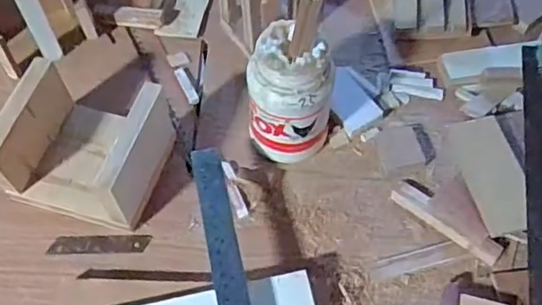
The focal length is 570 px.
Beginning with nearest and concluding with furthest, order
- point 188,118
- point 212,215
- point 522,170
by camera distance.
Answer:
point 212,215
point 522,170
point 188,118

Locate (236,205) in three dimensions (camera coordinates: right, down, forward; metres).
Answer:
(-0.033, 0.051, 0.550)

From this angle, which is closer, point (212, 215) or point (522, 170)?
point (212, 215)

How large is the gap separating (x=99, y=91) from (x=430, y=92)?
1.186 ft

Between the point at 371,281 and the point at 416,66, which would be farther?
the point at 416,66

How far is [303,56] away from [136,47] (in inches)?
10.47

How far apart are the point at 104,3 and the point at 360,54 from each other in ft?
0.991

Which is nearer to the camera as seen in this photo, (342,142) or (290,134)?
(290,134)

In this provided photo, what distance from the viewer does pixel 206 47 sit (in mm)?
662

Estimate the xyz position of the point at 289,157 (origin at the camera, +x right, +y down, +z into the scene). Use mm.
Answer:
(18, 5, 582)

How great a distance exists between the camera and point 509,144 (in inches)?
21.98

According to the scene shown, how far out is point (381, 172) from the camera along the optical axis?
1.873 feet

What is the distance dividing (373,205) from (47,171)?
1.043ft

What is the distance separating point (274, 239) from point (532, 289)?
22.9cm

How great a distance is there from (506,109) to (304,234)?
26.0cm

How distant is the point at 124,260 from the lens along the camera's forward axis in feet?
1.727

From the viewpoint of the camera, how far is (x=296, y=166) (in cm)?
57.9

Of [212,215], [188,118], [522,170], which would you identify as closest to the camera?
[212,215]

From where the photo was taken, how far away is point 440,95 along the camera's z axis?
624 mm

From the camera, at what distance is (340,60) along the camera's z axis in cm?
65.6

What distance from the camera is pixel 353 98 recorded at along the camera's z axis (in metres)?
0.604

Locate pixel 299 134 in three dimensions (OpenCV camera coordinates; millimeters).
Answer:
(27, -17, 535)

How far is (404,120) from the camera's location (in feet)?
1.989
